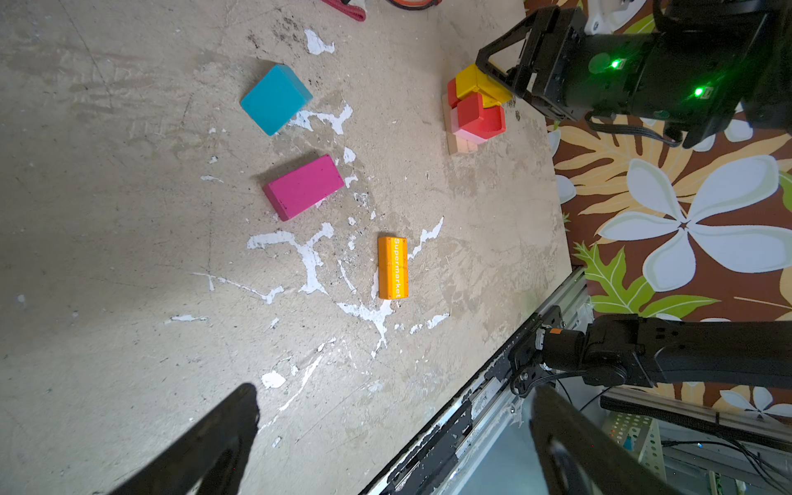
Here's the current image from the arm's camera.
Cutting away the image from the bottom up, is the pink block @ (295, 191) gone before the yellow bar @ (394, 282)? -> no
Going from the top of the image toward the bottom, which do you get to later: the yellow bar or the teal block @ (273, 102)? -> the yellow bar
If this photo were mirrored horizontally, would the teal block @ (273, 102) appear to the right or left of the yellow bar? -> right
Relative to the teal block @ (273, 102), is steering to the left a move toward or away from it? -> toward
